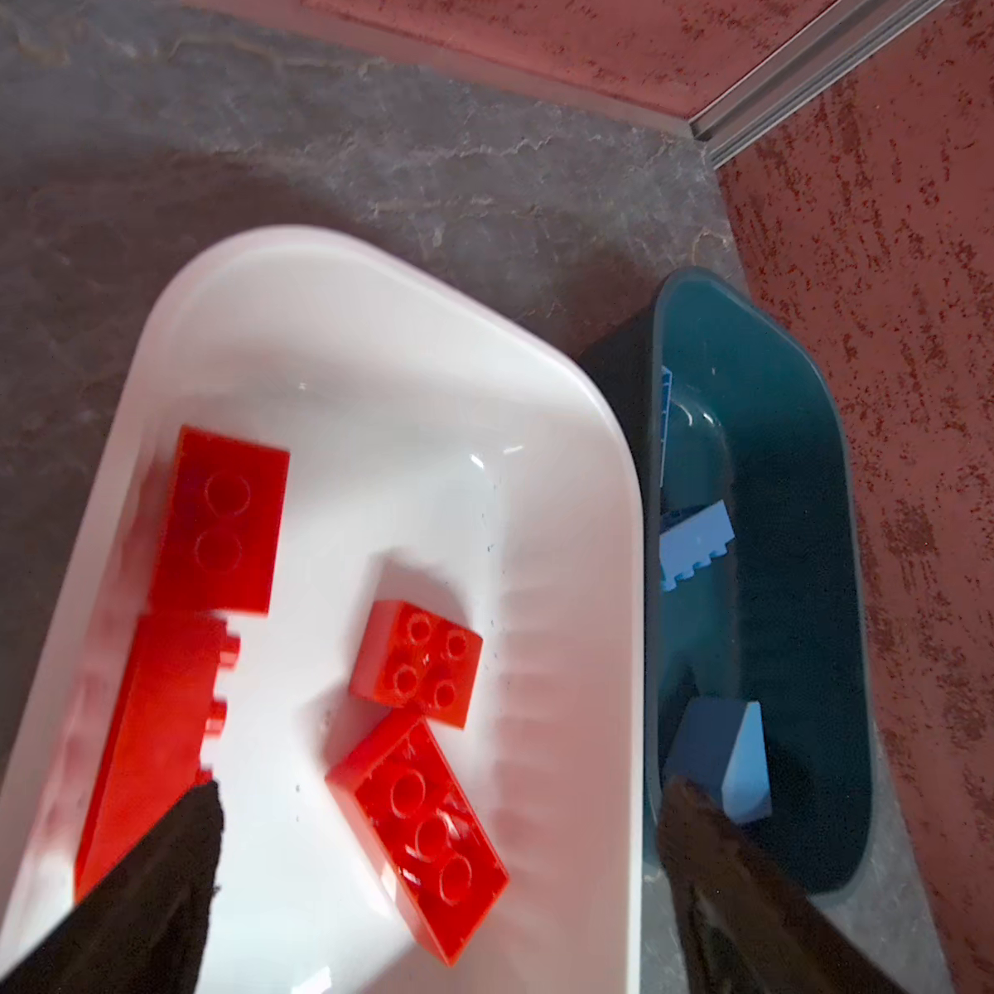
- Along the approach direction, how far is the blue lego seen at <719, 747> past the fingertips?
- 12.2 cm from the fingertips.
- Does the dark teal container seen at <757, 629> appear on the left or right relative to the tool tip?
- That's right.
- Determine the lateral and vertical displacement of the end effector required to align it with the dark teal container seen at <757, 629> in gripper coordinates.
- It's 18.1 cm right and 11.6 cm down in the gripper's frame.
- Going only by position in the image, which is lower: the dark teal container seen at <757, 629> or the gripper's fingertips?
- The gripper's fingertips are lower in the image.
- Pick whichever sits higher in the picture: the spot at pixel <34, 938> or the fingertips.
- In the picture, the fingertips appear higher than the spot at pixel <34, 938>.
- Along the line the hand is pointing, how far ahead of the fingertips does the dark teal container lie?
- Something like 18.4 cm.
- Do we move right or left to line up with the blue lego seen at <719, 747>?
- The answer is right.
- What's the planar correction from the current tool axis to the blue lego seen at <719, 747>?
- Aligning the claw with the blue lego seen at <719, 747> in the gripper frame takes 13.4 cm right and 13.0 cm down.
